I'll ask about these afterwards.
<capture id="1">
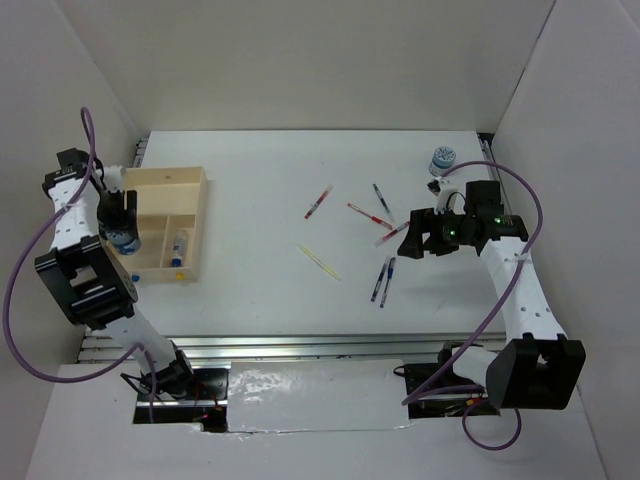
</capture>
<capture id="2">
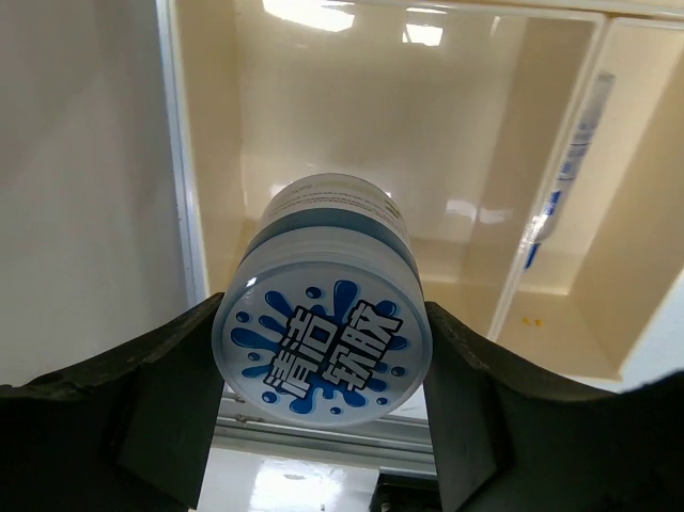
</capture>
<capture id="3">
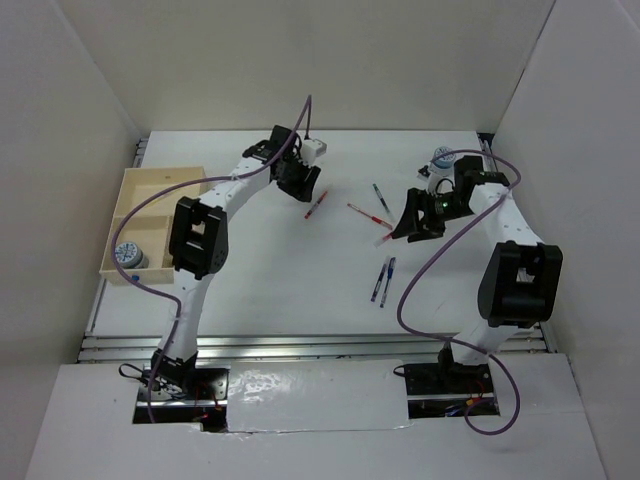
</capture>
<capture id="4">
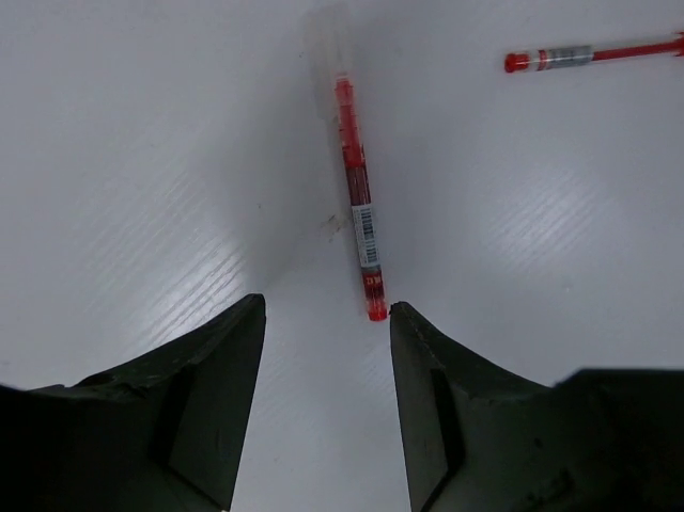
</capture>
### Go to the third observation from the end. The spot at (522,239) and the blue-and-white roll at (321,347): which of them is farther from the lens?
the spot at (522,239)

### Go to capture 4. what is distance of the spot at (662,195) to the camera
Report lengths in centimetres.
21.7cm

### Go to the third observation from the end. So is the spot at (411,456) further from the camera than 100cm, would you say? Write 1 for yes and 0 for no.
0

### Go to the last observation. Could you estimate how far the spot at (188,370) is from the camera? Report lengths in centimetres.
8.1cm

